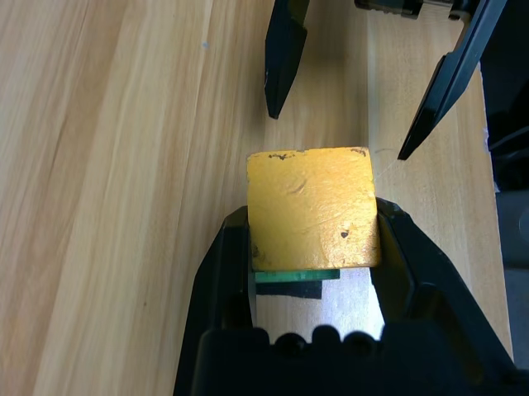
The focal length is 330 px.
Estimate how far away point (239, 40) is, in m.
0.280
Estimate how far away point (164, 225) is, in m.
0.240
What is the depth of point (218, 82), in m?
0.270
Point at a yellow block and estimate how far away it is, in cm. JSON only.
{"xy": [312, 204], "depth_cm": 11.1}
